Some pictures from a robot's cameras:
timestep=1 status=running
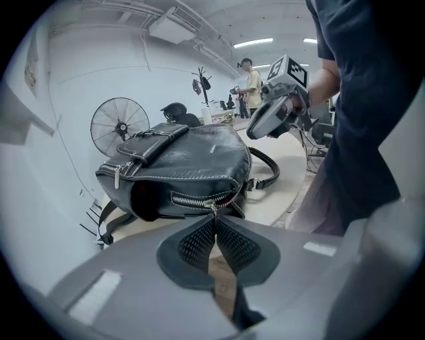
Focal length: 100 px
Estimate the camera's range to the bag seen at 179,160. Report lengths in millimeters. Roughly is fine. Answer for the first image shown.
148

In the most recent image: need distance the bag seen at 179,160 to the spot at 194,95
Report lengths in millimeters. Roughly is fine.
2620

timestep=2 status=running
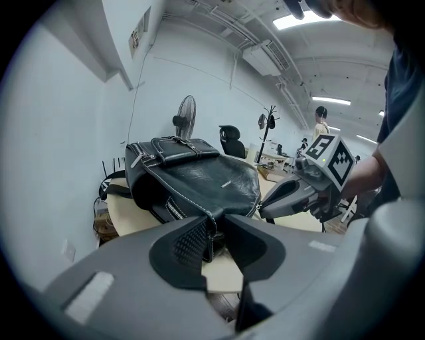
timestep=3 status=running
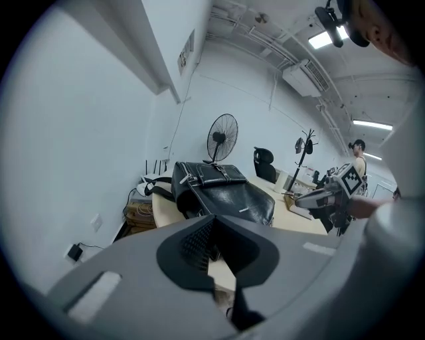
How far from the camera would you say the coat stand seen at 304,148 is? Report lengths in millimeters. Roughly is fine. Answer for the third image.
1353

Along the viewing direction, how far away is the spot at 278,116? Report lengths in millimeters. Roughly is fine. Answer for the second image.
2847

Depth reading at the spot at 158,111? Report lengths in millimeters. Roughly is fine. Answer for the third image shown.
980

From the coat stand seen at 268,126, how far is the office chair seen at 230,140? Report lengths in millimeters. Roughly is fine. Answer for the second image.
1191

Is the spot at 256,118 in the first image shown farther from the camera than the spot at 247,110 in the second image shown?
No

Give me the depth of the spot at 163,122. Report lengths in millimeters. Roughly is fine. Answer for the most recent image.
1217

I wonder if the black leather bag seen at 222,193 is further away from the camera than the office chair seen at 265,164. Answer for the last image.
No

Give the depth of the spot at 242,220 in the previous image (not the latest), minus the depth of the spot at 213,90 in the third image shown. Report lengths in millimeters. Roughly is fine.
-1444

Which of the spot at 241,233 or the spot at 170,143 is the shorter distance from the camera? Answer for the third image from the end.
spot at 241,233

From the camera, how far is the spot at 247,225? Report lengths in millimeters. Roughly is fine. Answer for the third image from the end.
77

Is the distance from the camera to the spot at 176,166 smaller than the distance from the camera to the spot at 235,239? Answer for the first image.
No

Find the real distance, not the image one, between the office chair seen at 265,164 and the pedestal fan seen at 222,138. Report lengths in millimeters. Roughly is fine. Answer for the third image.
851

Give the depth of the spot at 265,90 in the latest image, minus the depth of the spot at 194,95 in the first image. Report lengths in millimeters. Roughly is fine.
-393

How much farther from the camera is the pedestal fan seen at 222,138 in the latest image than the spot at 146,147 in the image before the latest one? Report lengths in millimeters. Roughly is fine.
1401

